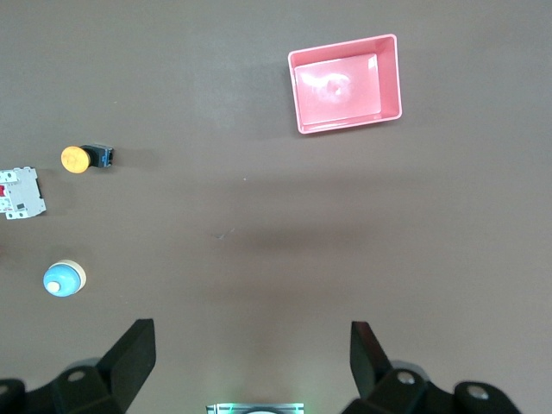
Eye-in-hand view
What is the depth value of the spot at pixel (x=508, y=122)?
A. 45.2 inches
B. 20.7 inches
B.
how much farther is the spot at pixel (x=223, y=372) compared to the spot at pixel (x=415, y=124)
A. 14.8 inches
B. 8.5 inches
C. 2.8 inches
D. 4.8 inches
D.
Find the distance between the spot at pixel (x=179, y=240) and the camera.
A. 104.4 inches
B. 49.1 inches
C. 23.1 inches
C.
What distance separates the spot at pixel (x=404, y=260) from the camera?
A. 23.1 inches
B. 15.5 inches
A.
Tell me how far it is between the spot at pixel (x=404, y=260) and the spot at pixel (x=415, y=124).
A. 4.3 inches
B. 9.1 inches
C. 2.0 inches
D. 0.9 inches
B.
